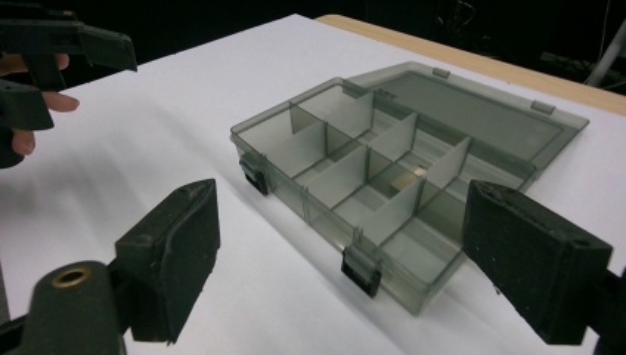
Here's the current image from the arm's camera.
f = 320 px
Quick one: the spot at pixel (x=98, y=216) nearer the lens than the spot at pixel (x=366, y=253)? Return a boolean.
false

What's the depth of the box at (x=384, y=161) in this frame (cm)?
23.6 centimetres

Estimate how far from the lens the spot at pixel (x=529, y=246) is. (in cm)
6.9 centimetres

